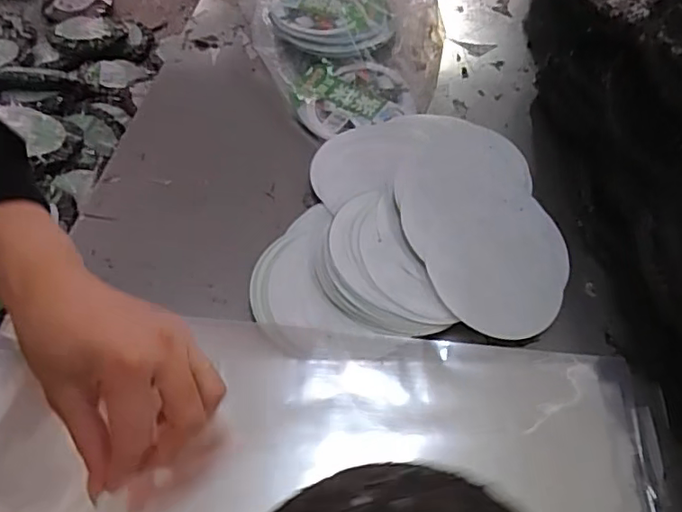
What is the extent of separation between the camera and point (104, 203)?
524 mm

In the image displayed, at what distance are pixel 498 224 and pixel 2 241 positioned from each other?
14.22 inches

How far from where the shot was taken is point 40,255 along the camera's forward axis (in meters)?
0.340

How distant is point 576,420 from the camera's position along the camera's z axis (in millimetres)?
399

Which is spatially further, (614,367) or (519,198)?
(519,198)

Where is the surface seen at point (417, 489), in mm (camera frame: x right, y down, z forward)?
(39, 120, 295)

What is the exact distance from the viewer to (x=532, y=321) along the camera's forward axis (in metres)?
0.453

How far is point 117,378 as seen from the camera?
300mm

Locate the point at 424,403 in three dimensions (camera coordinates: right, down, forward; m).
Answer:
(0.059, 0.104, 0.406)

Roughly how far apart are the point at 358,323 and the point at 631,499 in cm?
22.1

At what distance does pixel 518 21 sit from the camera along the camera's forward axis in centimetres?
68.5

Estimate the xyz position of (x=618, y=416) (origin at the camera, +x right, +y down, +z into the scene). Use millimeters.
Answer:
(197, 113, 400)

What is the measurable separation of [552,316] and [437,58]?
0.334 metres

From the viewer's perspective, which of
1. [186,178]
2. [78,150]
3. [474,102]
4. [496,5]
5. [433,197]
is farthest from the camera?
[78,150]

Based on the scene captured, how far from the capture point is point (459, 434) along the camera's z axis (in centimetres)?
40.1

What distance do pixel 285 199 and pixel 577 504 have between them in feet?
1.104

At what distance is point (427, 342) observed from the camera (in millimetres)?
429

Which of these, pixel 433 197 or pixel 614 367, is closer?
pixel 614 367

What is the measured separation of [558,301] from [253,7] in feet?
1.484

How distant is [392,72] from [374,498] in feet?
1.514

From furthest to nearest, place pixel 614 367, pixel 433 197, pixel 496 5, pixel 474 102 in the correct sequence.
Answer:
pixel 496 5, pixel 474 102, pixel 433 197, pixel 614 367

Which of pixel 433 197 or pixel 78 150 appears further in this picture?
pixel 78 150

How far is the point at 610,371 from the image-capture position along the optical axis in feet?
1.357
